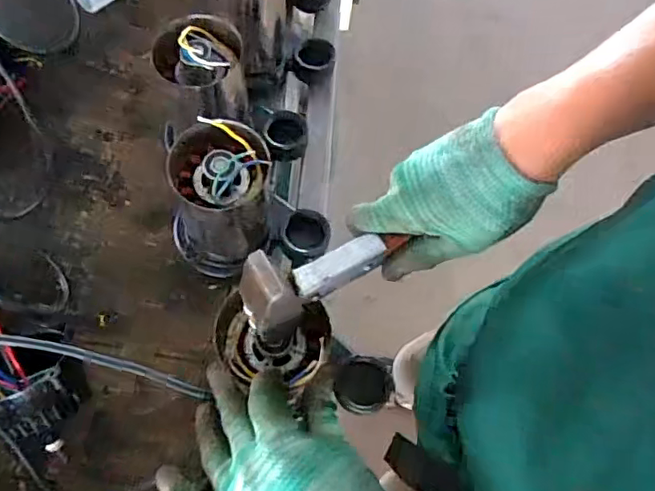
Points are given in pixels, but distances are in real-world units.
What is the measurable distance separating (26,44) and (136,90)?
16.1 centimetres

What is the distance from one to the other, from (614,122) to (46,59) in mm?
661

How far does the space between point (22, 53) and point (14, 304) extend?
13.39 inches

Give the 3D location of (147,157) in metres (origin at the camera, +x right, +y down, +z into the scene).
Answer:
(-0.224, -0.109, 0.670)

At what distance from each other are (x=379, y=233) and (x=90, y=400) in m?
0.35

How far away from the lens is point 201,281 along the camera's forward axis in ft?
2.03

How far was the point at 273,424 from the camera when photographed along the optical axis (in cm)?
36.2

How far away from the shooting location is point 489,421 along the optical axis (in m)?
0.37

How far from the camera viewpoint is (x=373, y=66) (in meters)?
2.50

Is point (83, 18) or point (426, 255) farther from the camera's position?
point (83, 18)

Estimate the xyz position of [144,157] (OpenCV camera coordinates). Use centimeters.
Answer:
(-22.7, -10.9, 67.0)

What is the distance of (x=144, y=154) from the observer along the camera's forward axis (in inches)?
26.43

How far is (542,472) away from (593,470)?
0.04 metres

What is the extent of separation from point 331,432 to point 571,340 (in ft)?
0.55

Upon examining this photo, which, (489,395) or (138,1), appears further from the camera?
(138,1)

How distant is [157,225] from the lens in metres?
0.64

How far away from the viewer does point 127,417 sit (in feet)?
1.82

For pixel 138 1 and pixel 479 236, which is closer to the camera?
pixel 479 236

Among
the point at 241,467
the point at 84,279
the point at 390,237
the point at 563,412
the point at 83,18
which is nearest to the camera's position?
the point at 563,412

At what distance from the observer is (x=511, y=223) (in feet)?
1.24

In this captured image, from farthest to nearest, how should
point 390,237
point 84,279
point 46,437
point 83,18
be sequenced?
point 83,18 > point 84,279 > point 46,437 > point 390,237

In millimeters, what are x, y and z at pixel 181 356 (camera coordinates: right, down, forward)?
(-155, 118, 584)

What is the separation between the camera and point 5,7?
2.219ft
